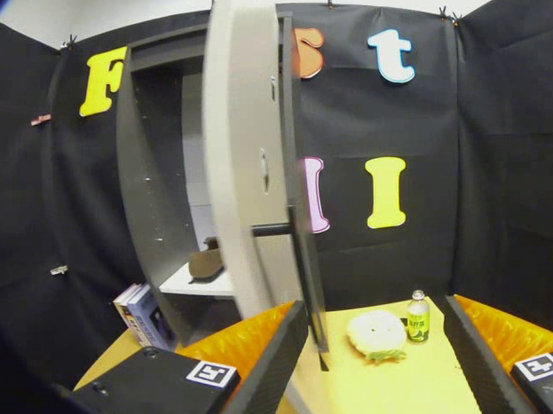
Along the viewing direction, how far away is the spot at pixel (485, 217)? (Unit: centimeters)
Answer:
88 cm
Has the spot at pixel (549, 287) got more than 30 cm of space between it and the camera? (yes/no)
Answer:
Yes
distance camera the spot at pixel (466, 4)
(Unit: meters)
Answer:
0.83 m
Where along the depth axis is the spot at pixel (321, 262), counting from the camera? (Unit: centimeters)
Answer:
109 cm
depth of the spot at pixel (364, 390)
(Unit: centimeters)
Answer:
54 cm
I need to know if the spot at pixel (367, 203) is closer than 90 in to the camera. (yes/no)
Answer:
Yes
